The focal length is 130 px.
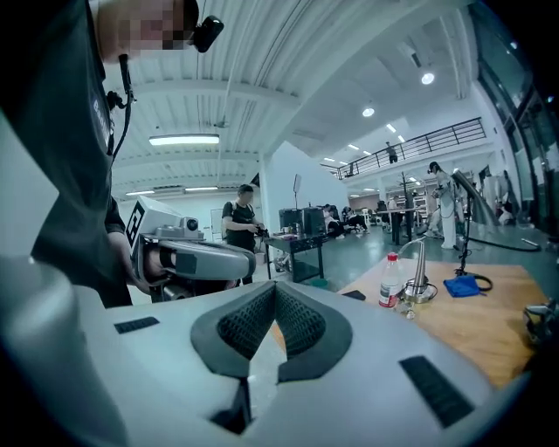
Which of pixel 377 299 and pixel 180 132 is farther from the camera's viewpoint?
pixel 180 132

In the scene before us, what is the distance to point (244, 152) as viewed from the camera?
311.7 cm

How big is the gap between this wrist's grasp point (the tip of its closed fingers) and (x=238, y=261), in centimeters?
3.6

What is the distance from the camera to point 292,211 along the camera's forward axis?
3.281 metres

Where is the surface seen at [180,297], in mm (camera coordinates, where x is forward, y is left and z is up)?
(122, 118, -90)

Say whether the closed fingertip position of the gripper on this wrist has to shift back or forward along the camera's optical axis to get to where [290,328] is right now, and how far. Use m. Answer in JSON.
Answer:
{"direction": "back", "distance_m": 0.024}

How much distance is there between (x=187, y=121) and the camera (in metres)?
1.631

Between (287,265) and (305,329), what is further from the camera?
(287,265)

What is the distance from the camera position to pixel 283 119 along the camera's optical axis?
6.404 feet

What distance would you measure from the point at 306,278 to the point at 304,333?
181.4 centimetres

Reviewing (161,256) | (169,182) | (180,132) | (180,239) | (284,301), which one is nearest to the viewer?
(284,301)

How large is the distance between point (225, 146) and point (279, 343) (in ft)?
11.133

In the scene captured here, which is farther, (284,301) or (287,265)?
(287,265)

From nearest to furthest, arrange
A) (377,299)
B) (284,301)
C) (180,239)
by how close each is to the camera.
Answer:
(284,301), (180,239), (377,299)

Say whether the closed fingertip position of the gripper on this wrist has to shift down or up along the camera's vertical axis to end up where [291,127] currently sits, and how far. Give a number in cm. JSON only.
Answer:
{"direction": "up", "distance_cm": 167.4}

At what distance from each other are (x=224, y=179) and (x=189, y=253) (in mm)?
4943

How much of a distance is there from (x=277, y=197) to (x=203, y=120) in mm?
2251

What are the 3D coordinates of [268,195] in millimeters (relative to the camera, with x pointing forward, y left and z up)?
(3112, 255, 609)

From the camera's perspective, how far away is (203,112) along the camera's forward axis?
1536mm

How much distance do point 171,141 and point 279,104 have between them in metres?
1.838

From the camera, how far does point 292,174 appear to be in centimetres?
348.3

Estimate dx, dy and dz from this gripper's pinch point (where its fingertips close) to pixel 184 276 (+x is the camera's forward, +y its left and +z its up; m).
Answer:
(0.002, 0.086, -0.001)

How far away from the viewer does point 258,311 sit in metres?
0.085

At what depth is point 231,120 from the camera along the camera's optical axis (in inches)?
74.69

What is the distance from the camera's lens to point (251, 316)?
77 millimetres

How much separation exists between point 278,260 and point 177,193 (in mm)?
4497

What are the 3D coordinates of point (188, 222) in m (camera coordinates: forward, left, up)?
(0.166, 0.130, -0.001)
